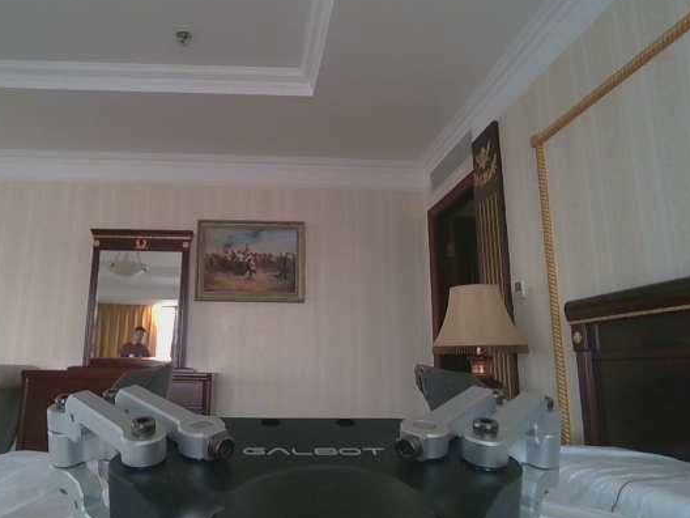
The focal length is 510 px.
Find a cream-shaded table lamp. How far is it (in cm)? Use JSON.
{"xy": [476, 323], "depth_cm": 235.6}
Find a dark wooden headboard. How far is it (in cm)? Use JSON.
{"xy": [633, 334], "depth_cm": 168.2}
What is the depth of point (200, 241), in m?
3.790
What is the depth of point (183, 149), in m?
3.774
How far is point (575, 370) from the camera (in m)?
2.031
